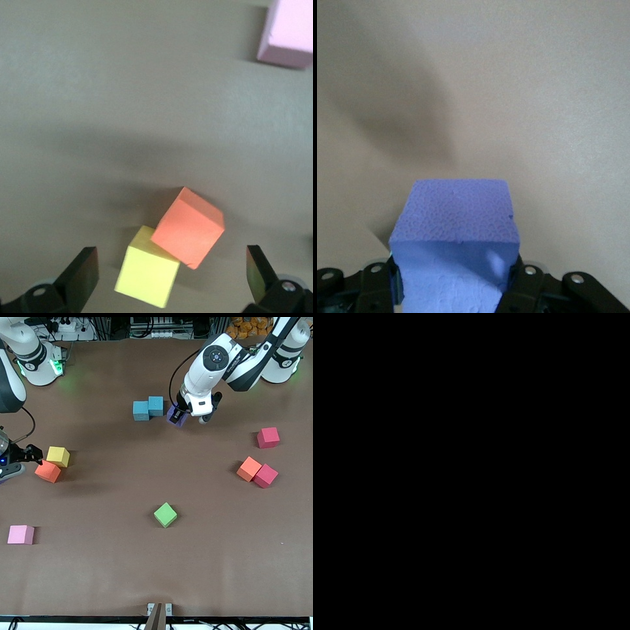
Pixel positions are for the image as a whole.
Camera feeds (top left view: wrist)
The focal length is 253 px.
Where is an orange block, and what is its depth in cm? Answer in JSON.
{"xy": [188, 227], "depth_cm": 27.6}
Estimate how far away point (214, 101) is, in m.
0.316
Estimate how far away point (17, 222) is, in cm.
35.9
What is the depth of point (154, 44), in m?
0.313
